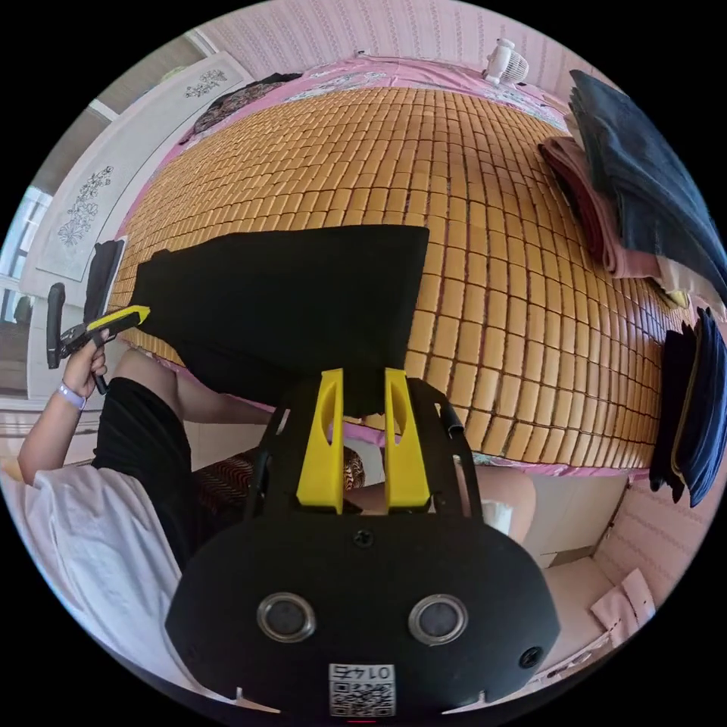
Weighing the point at column 177, row 423 against the point at column 478, row 428 for camera distance, the nearer is the point at column 478, row 428.
Of the point at column 226, row 489 and the point at column 494, row 304, the one with the larger depth is the point at column 226, row 489.
The direct distance between the point at column 226, row 489 and the point at column 177, row 423 works out to 0.16 m.
The range from the camera to the point at column 543, row 382 is 0.16 m.
The point at column 282, row 478 has a depth from the camera of 0.06 m.
The camera sees the point at column 339, row 229 at a depth of 0.19 m.
The distance of the point at column 339, row 229 from the point at column 543, row 382 is about 0.26 m.
